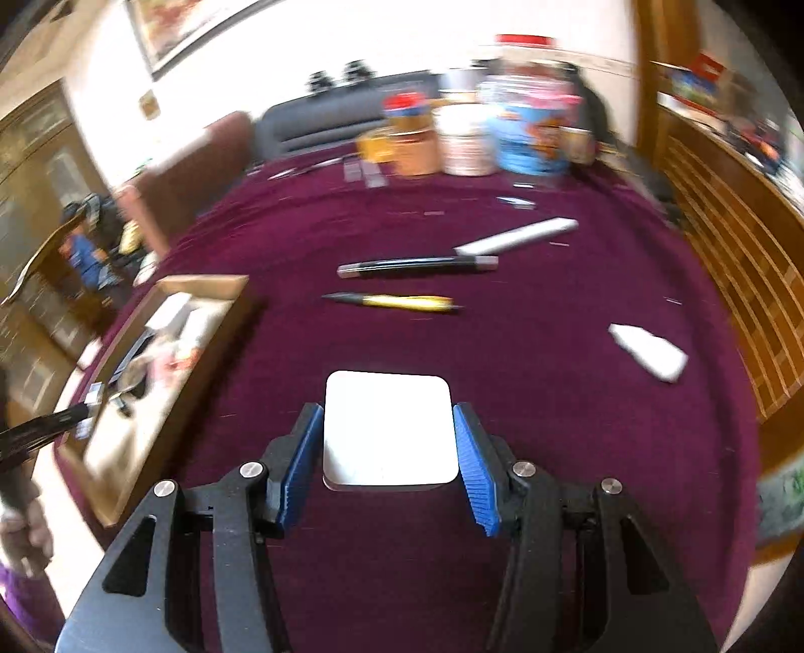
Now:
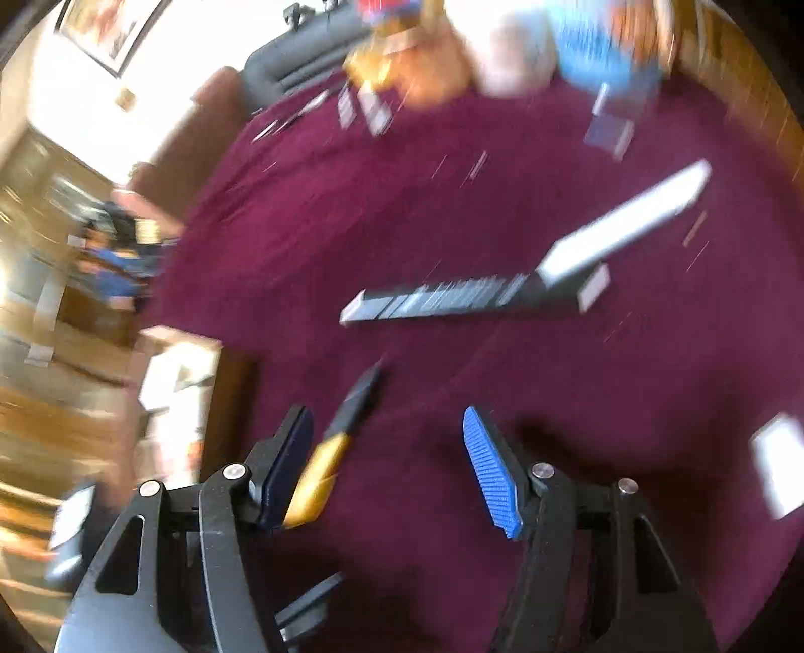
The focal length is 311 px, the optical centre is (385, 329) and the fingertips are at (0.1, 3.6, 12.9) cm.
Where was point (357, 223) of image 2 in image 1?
[347, 235]
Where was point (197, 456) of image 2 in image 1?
[191, 362]
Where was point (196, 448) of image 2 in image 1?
[194, 354]
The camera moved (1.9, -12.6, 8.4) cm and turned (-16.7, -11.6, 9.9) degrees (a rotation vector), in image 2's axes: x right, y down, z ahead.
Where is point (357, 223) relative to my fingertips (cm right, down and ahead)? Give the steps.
Same point in image 1: (347, 235)
Lens distortion: small
Without the rotation = (347, 235) rotated by (16.7, 11.6, -9.9) degrees = (383, 129)
Disparity in y = 129 − 223 = -94 px
Pixels from centre = 129 − 329 = -200 px
Depth = (focal length × move down − pixels from centre × move ahead) ÷ disparity = (311 × (-12.6) − (-200) × 8.4) ÷ (-94) = (-3918.6 − (-1680)) ÷ (-94) = -2238.6 ÷ (-94) = 23.8 cm
Right of the camera ≈ -2.3 cm
Down from the camera ≈ -8.5 cm
From the fingertips = (right, down, depth) − fingertips = (-2.3, -8.5, 23.8) − (0.1, 3.6, 12.9) = (-2.4, -12.1, 10.9) cm
Is that point where the fingertips would close? no
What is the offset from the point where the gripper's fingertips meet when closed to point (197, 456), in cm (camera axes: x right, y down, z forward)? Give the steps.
Same point in image 1: (191, 362)
Lens distortion: too large to triangulate
Depth by eye ≈ 19.3 cm
Right of the camera ≈ -14.6 cm
Down from the camera ≈ 9.9 cm
From the fingertips = (right, down, depth) − fingertips = (-14.6, 9.9, 19.3) − (0.1, 3.6, 12.9) = (-14.7, 6.3, 6.4) cm
Is that point where the fingertips would close? no
